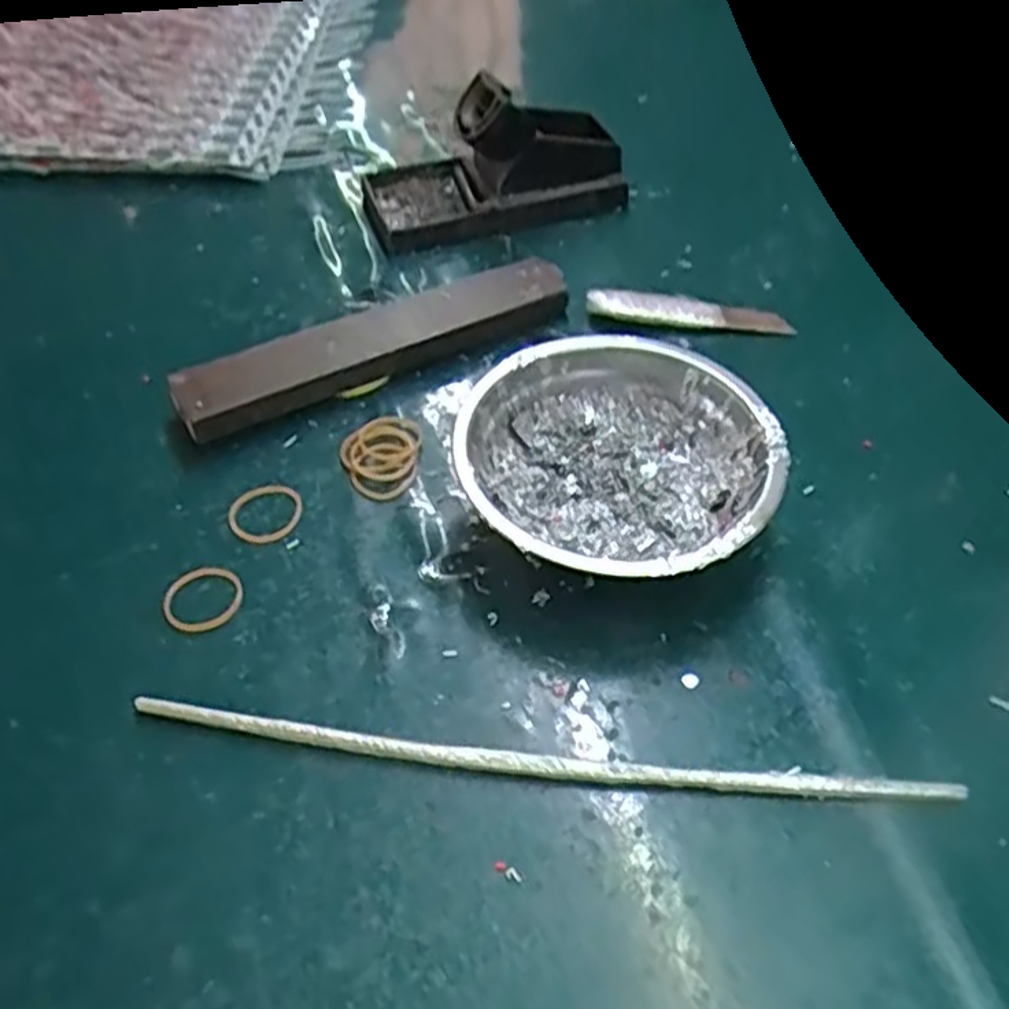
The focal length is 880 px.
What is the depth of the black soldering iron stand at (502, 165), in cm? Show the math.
Edge pixels: (362, 200), (620, 146)
Real span ~ 14.7 cm
Span in pixels = sqrt((620 - 362)**2 + (200 - 146)**2) = 264 px
Distance from the camera = focal length * real span / span in pixels = 880 * 14.7 / 264 = 49.0 cm
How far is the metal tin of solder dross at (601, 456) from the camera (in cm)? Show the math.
Edge pixels: (452, 456), (789, 456)
Real span ~ 13.7 cm
Span in pixels = 789 - 452 = 337 px
Distance from the camera = focal length * real span / span in pixels = 880 * 13.7 / 337 = 35.8 cm
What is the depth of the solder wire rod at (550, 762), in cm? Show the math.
Edge pixels: (133, 707), (967, 800)
Real span ~ 28.3 cm
Span in pixels = sqrt((967 - 133)**2 + (800 - 707)**2) = 839 px
Distance from the camera = focal length * real span / span in pixels = 880 * 28.3 / 839 = 29.7 cm
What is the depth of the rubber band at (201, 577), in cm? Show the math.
Edge pixels: (162, 600), (242, 600)
Real span ~ 3.1 cm
Span in pixels = 242 - 162 = 80 px
Distance from the camera = focal length * real span / span in pixels = 880 * 3.1 / 80 = 34.1 cm
